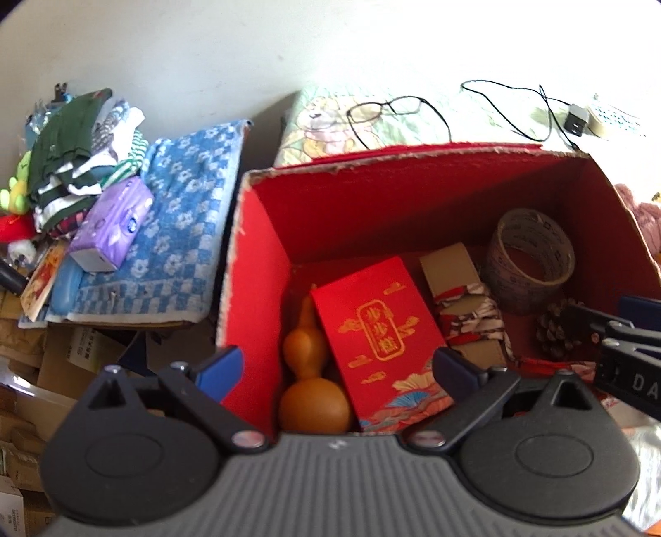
the depth at the blue towel seen at 177,231? Report lengths in centimeters. Roughly is fine. Spell it out.

forty centimetres

Does the tape roll seen at 531,260 fall at a range of less than 50 centimetres from the camera? Yes or no?

yes

I'm trying to figure out if the spot at 113,457 or the orange gourd seen at 310,388 is closer to the camera. Which?

the spot at 113,457

Can you see whether the spot at 469,212 or the pine cone seen at 553,330 is farther from the camera?

the spot at 469,212

Tell me how far into the scene the open red cardboard box seen at 264,264 sits, measured from the camera. Report lengths in centimeters. Roughly is fine. Spell it out.

twenty-three centimetres

Say which is nearer to the lens: the spot at 581,271 or the spot at 374,51.

the spot at 581,271

Distance of the spot at 317,281 from the lens? Report lengths in centimeters. Roughly is fine. Spell it out.

thirty-one centimetres

